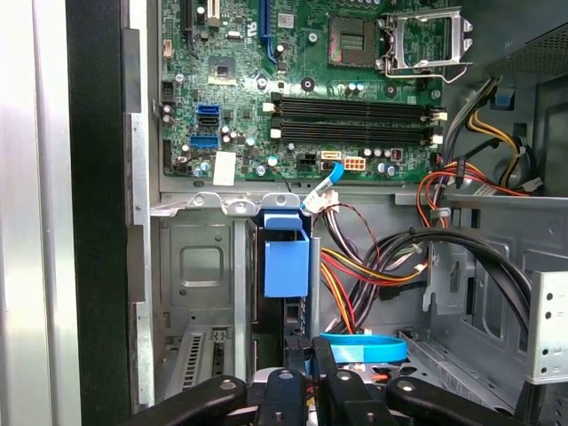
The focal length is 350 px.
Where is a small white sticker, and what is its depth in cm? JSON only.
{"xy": [224, 168], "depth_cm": 23.4}
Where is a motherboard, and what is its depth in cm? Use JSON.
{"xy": [302, 80], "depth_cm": 29.5}
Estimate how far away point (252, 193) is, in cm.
30.3
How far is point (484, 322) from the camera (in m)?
0.330
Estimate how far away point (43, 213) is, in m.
0.290
